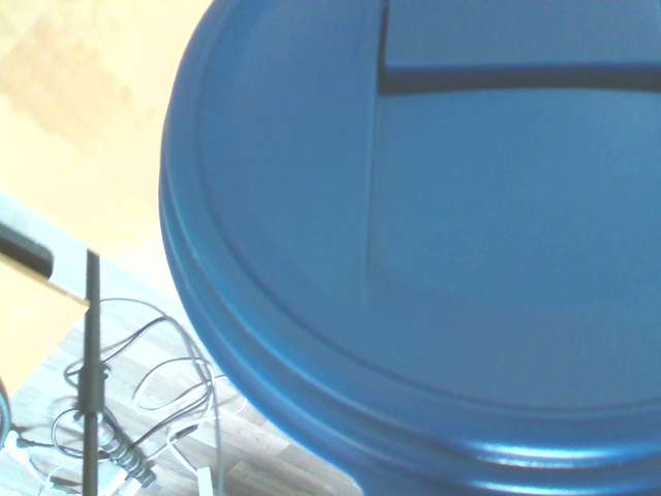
farthest of the spot at <194, 368> and the spot at <156, 81>	spot at <194, 368>
